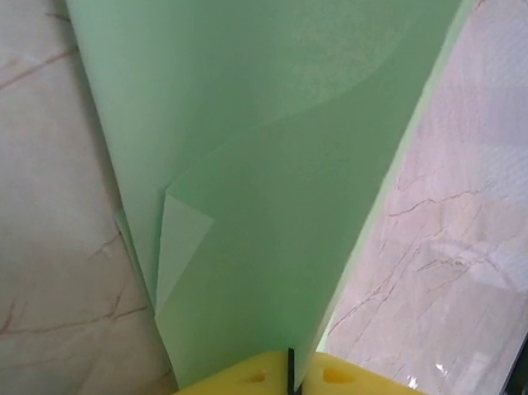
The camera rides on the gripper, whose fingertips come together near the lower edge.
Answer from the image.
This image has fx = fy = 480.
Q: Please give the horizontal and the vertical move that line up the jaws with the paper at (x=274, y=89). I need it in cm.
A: That's 0.3 cm to the left and 5.6 cm up.
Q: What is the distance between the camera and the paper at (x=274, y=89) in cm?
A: About 7.0 cm from the camera.
